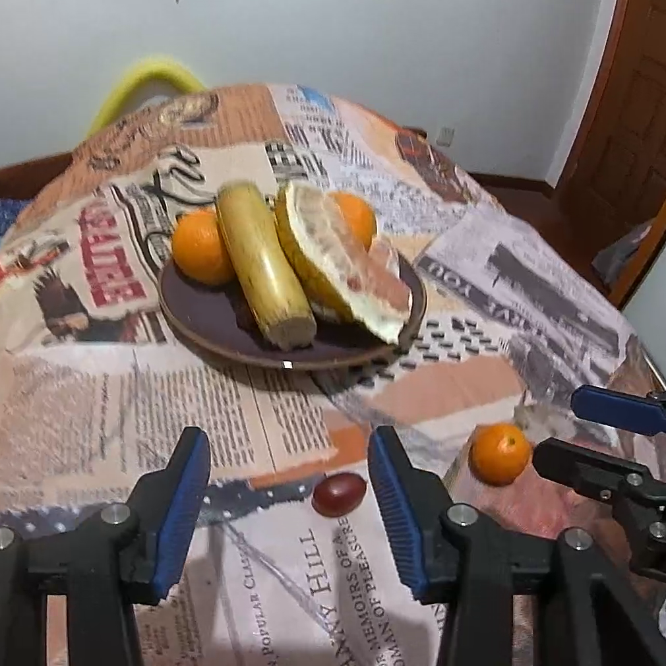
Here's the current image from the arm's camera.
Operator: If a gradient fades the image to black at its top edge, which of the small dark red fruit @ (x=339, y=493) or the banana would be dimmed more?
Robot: The banana
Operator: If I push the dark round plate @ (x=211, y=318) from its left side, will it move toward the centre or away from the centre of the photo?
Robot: Toward the centre
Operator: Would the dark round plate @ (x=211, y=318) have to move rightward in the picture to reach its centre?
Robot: Yes
